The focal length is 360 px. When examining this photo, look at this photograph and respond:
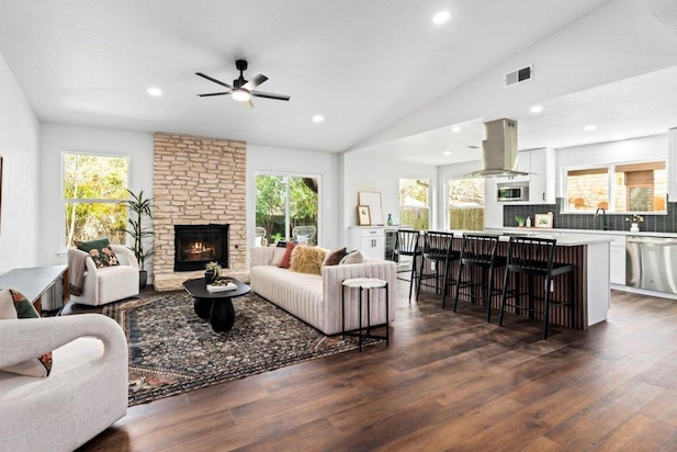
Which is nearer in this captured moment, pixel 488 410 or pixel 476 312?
pixel 488 410

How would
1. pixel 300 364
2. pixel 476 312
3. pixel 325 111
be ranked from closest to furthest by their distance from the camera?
pixel 300 364
pixel 476 312
pixel 325 111

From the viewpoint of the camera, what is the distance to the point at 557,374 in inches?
109

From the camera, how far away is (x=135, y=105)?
5106mm

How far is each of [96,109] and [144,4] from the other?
102 inches

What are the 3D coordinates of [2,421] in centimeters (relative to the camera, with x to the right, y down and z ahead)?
(-143, 84, 153)

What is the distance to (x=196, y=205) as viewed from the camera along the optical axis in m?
6.43

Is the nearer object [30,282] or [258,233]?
[30,282]

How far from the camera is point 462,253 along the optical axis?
4795 millimetres

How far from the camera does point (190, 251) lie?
648 centimetres

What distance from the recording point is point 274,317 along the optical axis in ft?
13.5

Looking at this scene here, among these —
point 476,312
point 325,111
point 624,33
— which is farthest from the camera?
point 325,111

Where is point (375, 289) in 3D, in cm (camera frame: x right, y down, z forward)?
(39, 66, 380)

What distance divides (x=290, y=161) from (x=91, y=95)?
11.8 ft

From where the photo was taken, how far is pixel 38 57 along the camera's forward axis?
3.82m

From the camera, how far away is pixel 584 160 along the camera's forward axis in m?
6.63

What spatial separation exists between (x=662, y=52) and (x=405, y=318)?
3589 millimetres

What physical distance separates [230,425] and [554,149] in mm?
7316

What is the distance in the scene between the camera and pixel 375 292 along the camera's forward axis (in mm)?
3793

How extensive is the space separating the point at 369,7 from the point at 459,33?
1.19 meters

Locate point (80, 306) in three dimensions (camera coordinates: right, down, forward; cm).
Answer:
(-335, 105, 464)

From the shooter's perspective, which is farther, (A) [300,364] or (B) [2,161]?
(B) [2,161]

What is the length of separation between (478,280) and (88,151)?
637 centimetres
